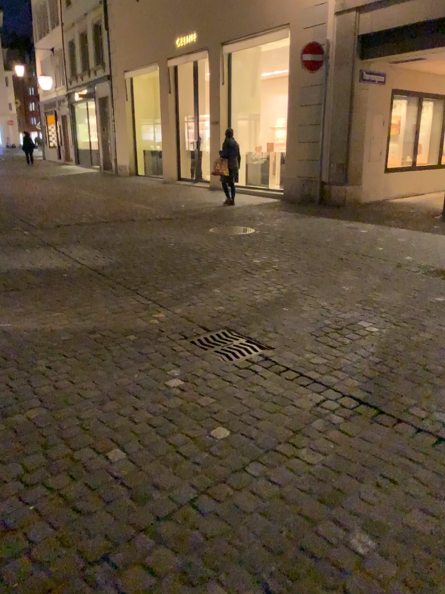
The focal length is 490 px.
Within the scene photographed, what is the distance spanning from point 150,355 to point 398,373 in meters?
1.54

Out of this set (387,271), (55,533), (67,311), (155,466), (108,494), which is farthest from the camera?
(387,271)

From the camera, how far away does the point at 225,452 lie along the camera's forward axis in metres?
2.16

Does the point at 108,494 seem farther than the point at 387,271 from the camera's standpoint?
No

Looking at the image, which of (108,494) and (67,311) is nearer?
(108,494)

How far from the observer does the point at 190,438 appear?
226cm

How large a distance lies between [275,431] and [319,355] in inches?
38.2

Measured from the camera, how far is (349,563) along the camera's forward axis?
1561 mm

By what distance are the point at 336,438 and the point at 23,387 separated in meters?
1.70

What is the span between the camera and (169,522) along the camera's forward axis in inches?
68.5

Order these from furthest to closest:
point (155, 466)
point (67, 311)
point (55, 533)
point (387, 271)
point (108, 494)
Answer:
point (387, 271)
point (67, 311)
point (155, 466)
point (108, 494)
point (55, 533)

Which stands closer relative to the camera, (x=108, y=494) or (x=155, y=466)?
(x=108, y=494)

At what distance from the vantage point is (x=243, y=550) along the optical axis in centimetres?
162

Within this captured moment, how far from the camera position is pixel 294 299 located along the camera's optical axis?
4.23 meters

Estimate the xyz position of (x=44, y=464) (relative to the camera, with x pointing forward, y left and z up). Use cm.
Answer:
(206, 74, -73)

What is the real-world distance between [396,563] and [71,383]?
1.89 meters

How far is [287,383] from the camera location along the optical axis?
2.82 m

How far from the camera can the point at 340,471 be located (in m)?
2.03

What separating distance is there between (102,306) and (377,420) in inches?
97.4

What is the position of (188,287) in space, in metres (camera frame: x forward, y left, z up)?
(4.58, 0.32, 0.03)

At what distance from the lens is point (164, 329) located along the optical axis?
11.9 feet

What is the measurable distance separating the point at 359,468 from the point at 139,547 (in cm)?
95

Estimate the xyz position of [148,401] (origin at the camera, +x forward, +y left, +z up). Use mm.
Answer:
(2594, 387, -586)
